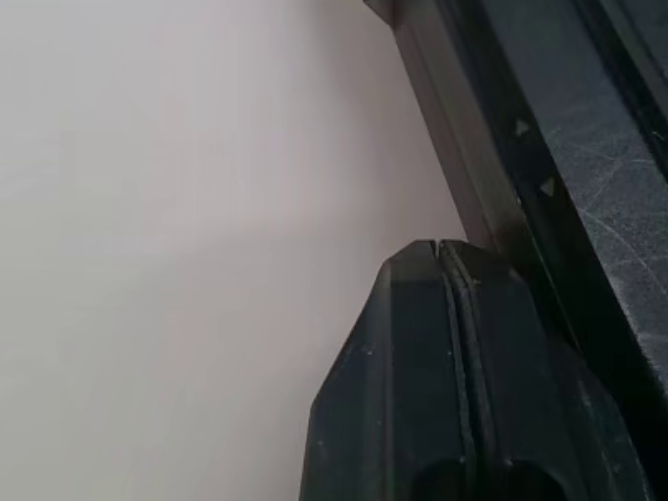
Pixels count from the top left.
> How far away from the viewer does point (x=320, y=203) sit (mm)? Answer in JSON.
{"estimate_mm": 116}
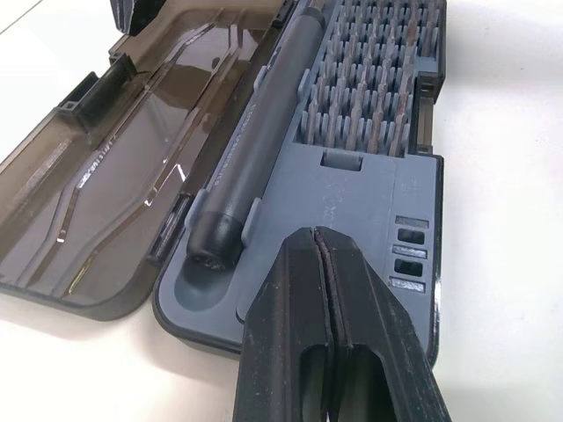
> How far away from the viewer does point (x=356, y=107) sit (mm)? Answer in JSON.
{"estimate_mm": 122}
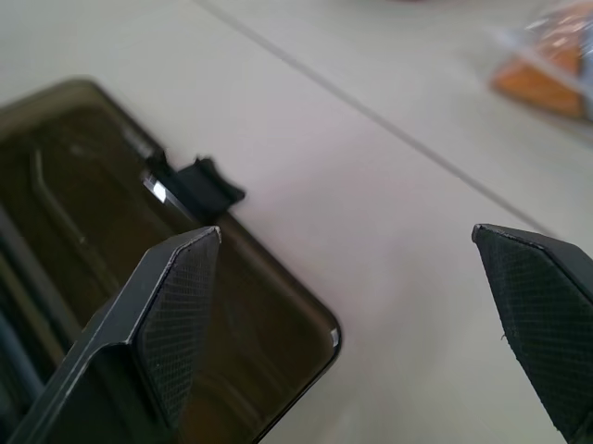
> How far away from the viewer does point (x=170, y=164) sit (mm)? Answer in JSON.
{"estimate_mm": 192}
